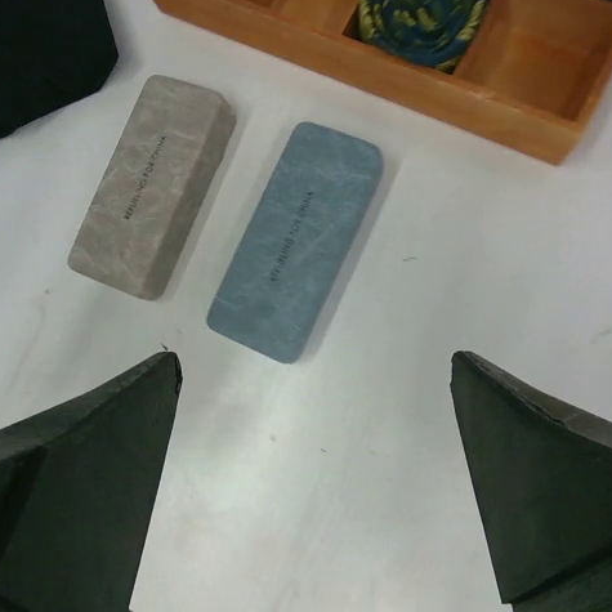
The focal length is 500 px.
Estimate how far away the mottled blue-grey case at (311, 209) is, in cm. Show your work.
Physical size ≈ 15.7 cm
Edge pixels: (249, 346), (346, 134)
Apparent size = √((346 - 249)² + (346 - 134)²) = 233 px
Depth = focal length · physical size / apparent size = 500 · 15.7 / 233 = 33.7 cm
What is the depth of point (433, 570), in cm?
32.5
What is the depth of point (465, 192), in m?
0.36
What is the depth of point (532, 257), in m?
0.34
